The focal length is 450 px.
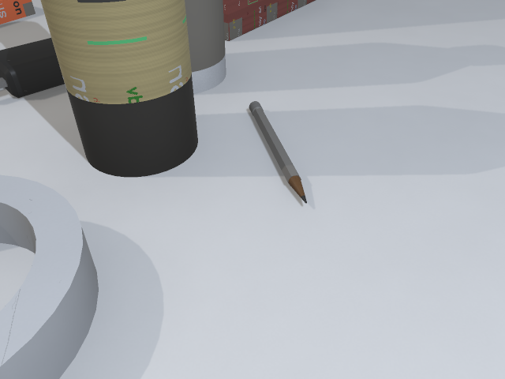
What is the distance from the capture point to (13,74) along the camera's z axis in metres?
0.28

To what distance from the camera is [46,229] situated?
157 mm

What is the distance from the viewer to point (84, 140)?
21.9 centimetres

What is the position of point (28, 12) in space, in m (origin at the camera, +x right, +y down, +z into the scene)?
(-0.208, -0.165, 0.416)

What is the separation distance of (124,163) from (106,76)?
4.4cm

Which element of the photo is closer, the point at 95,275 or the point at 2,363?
the point at 2,363

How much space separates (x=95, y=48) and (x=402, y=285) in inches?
5.94

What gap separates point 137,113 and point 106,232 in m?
0.05

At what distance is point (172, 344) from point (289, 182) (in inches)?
3.67

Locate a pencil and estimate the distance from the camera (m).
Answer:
(278, 149), 0.227 m

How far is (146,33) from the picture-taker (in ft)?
0.59

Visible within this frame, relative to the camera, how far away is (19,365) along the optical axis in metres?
0.12

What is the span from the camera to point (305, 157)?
0.23 metres

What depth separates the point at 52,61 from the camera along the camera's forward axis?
28.7 centimetres

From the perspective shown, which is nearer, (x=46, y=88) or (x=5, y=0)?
(x=46, y=88)

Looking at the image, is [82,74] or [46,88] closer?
[82,74]

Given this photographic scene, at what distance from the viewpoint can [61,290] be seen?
0.446 ft

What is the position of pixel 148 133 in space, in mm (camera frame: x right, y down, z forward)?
(-48, -26, 208)
